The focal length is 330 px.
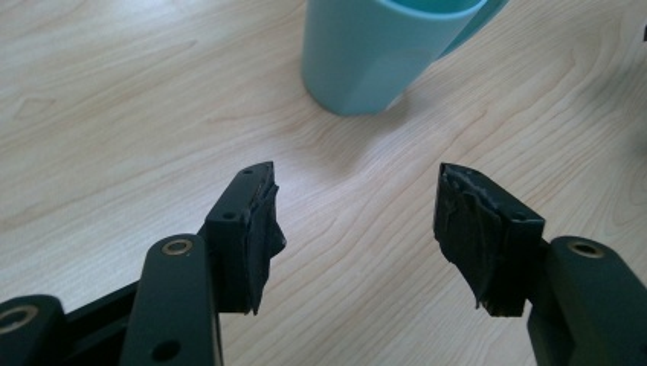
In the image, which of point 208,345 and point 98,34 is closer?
point 208,345

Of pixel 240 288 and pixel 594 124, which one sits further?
pixel 594 124

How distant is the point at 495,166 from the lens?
0.249 m

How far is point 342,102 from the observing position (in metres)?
0.218

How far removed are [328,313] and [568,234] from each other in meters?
0.190

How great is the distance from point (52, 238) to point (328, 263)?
0.146 metres

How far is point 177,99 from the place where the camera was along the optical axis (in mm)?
209

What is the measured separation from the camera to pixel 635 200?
271mm

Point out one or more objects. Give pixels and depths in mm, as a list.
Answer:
- mug (374, 52): 168 mm

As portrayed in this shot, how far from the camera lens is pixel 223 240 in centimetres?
7.3

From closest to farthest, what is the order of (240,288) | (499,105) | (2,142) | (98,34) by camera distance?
1. (240,288)
2. (2,142)
3. (98,34)
4. (499,105)

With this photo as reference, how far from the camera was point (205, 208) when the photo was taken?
0.624 feet

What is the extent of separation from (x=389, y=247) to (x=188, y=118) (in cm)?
15.0

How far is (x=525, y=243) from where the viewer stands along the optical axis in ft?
0.234

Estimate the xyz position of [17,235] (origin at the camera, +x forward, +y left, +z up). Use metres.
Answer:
(0.165, 0.154, -0.026)

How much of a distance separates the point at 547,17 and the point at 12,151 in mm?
444

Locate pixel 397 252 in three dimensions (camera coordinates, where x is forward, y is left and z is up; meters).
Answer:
(0.208, -0.046, -0.043)

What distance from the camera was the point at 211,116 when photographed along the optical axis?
210 millimetres
